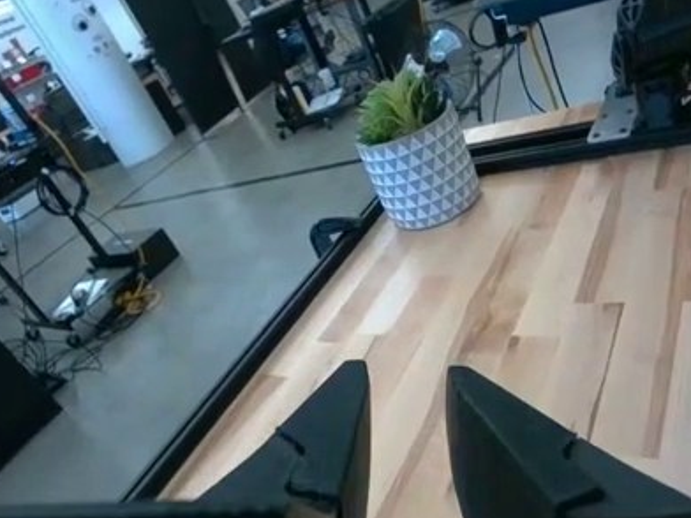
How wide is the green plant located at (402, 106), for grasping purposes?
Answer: ~10.2 centimeters
